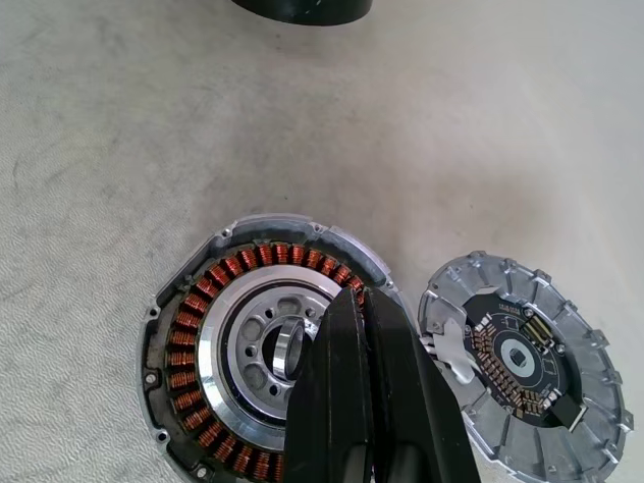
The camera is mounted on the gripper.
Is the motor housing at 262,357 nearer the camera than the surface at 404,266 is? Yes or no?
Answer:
yes
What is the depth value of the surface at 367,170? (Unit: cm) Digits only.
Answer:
19.9
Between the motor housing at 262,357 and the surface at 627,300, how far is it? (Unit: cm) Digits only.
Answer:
22.3
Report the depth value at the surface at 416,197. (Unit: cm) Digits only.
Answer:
20.4
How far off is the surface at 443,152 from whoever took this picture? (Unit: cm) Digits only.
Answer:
22.7
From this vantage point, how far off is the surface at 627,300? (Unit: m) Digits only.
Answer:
0.232
